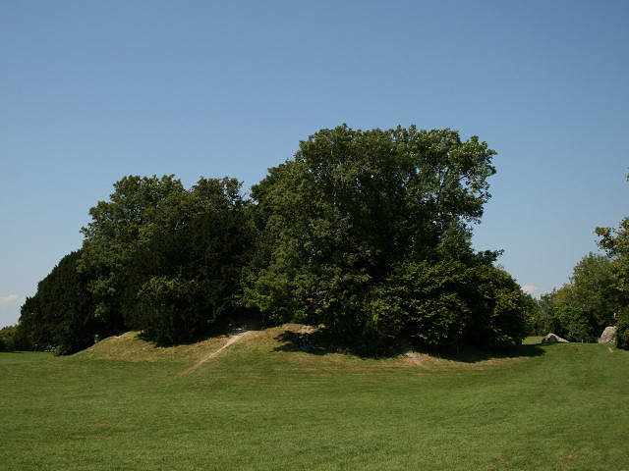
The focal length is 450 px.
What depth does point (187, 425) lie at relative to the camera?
1628 centimetres

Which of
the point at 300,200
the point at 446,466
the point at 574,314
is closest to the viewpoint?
the point at 446,466

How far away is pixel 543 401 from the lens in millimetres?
19656

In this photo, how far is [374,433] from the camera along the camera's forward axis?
14.9 meters

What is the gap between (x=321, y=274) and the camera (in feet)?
111

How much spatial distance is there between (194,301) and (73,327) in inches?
584

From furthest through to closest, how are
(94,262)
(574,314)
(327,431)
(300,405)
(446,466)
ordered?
(574,314) → (94,262) → (300,405) → (327,431) → (446,466)

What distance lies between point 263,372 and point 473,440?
61.7 feet

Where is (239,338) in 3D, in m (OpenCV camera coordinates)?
(-6.22, 8.50, 37.53)

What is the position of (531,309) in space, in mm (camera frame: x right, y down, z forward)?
(19470, 6667, 40750)

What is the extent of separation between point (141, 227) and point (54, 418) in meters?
33.4

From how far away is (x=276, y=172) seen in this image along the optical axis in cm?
5262

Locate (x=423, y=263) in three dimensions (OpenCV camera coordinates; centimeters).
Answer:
(819, 211, 3422)

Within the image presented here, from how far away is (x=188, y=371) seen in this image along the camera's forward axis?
31500 millimetres

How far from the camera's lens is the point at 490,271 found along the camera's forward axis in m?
38.1

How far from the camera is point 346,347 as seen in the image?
3541 centimetres

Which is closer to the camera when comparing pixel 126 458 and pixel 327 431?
pixel 126 458

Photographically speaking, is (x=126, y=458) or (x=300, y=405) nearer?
(x=126, y=458)

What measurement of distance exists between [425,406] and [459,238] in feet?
61.7

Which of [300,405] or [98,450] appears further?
[300,405]

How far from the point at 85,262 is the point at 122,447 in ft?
119

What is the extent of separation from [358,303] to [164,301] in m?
16.6

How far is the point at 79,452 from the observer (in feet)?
41.5
